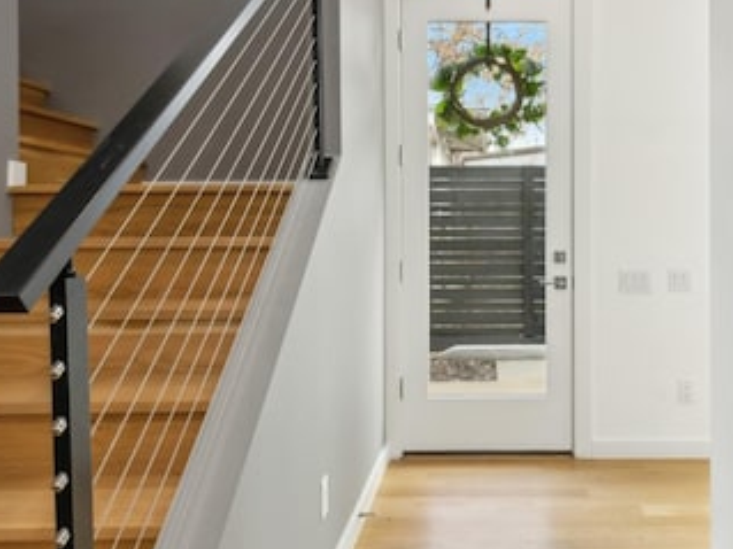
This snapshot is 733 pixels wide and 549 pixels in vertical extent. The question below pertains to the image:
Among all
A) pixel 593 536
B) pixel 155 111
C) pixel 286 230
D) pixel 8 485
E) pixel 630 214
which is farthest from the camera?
pixel 630 214

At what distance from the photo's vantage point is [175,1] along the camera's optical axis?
3.93 m

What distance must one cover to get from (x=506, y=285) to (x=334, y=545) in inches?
65.2

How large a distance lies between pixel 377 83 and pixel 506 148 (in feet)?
2.26

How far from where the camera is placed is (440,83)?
3.85m

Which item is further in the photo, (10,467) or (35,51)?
(35,51)

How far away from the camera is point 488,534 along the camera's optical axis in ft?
9.56

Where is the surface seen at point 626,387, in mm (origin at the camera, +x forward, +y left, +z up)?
(3745, -1247, -541)

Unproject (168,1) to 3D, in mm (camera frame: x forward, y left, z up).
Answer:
(3938, 925, 1309)

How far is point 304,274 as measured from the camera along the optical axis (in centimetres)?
213

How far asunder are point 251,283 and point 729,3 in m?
1.53

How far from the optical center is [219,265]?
2.29m

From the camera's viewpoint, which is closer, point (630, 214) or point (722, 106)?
point (722, 106)

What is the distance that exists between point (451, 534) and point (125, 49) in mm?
2675

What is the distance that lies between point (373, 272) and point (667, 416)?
158 cm

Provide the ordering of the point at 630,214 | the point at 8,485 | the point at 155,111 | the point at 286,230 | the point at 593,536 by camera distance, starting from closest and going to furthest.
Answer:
the point at 155,111, the point at 8,485, the point at 286,230, the point at 593,536, the point at 630,214

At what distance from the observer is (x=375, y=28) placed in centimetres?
362

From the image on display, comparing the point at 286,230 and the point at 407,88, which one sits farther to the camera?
the point at 407,88

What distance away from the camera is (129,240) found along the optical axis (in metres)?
2.47

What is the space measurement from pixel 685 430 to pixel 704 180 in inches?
47.3

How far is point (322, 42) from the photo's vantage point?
2557 mm

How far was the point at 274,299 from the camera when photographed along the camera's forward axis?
1.97 metres

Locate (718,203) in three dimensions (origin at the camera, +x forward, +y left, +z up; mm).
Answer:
(2216, -1025, 206)
